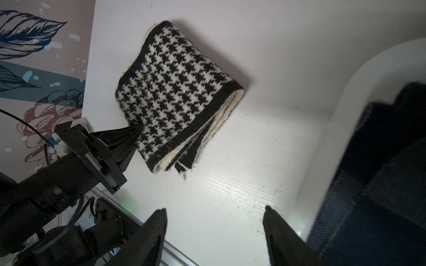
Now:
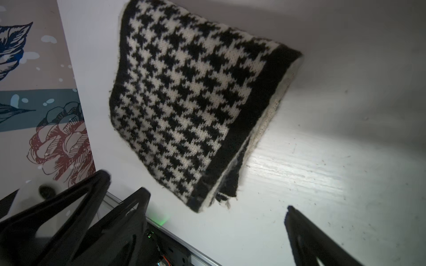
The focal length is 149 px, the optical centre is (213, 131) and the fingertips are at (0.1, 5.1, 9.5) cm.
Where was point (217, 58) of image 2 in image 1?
[199, 76]
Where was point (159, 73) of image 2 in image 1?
[164, 72]
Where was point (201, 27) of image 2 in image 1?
[196, 56]
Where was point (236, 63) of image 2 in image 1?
[208, 82]
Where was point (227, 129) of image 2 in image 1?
[194, 117]
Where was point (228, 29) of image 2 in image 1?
[209, 63]
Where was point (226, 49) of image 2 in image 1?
[205, 73]
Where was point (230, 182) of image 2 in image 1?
[189, 155]
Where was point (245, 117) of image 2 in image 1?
[206, 112]
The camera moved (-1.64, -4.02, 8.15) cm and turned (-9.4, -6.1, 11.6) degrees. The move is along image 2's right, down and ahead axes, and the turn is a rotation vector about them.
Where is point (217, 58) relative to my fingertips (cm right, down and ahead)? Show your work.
Match in image 1: (199, 76)
Lens distortion: small, but non-square pixels can throw off triangulation
Estimated depth: about 12.7 cm
Right of the camera: about 0.3 cm
Down from the camera: about -5.8 cm
From the fingertips = (right, down, depth) - fingertips = (0.3, -5.8, 12.7) - (0.1, 5.1, 9.5) = (0.2, -10.9, 3.2) cm
Is that point where the fingertips would close? no
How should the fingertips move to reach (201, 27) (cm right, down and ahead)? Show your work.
Match in image 1: (196, 56)
Lens distortion: small
Without the rotation = (196, 56) rotated by (9.4, 6.1, -11.6) degrees = (192, 28)
Disparity in x = 192 - 201 = -9 px, too small to triangulate
Estimated depth: about 13.0 cm
Right of the camera: about -1.0 cm
Down from the camera: about -8.5 cm
From the fingertips = (right, down, depth) - fingertips = (-1.0, -8.5, 13.0) - (0.1, 5.1, 9.5) = (-1.1, -13.6, 3.5) cm
Is that point where the fingertips would close? no
